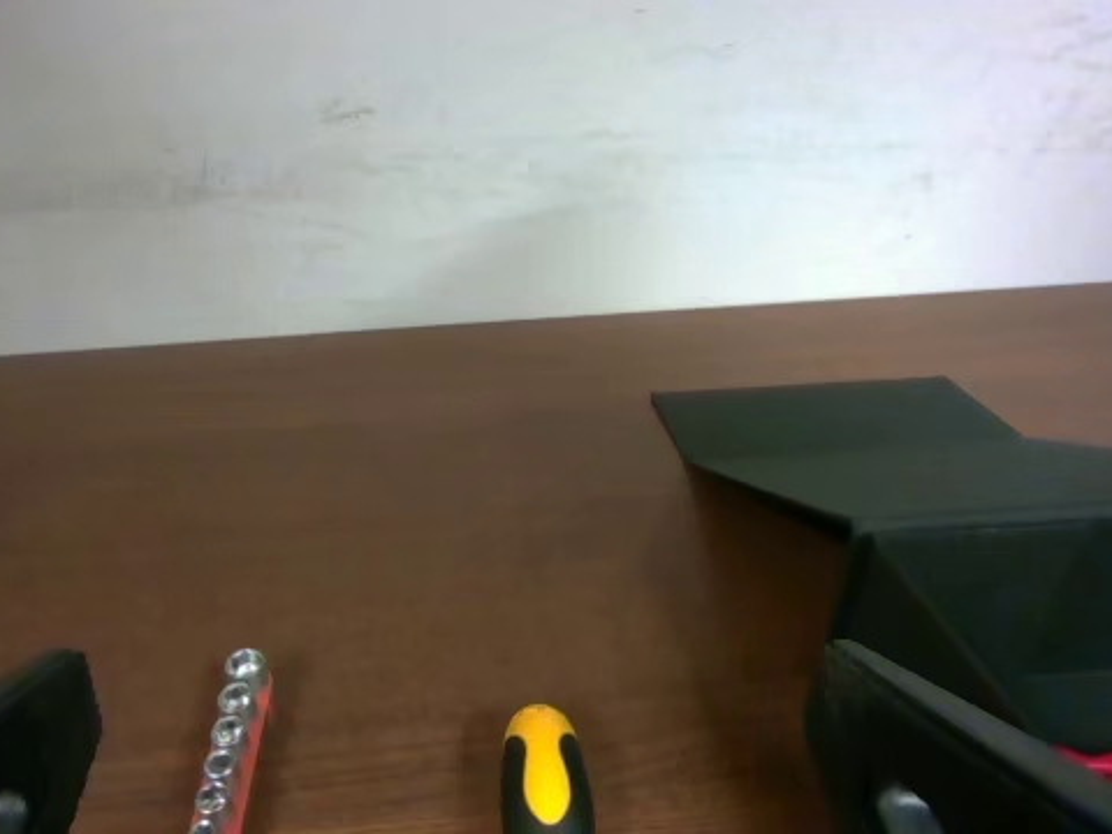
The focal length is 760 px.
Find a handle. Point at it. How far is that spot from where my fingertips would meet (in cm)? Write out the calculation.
Where the fingertips would meet: pixel (449, 685), depth ≈ 9.5 cm
Handle: pixel (543, 777), depth ≈ 23.4 cm
Forward = object depth - fingertip depth = 23.4 - 9.5 = 13.9 cm
Right of the fingertips ≈ 2.8 cm
Down from the fingertips ≈ 7.8 cm
Straight-line distance = √(forward² + right² + down²) = √(13.9² + 2.8² + 7.8²) = 16.2 cm
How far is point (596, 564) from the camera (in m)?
0.364
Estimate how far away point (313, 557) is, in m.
0.374
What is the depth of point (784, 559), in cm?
36.1
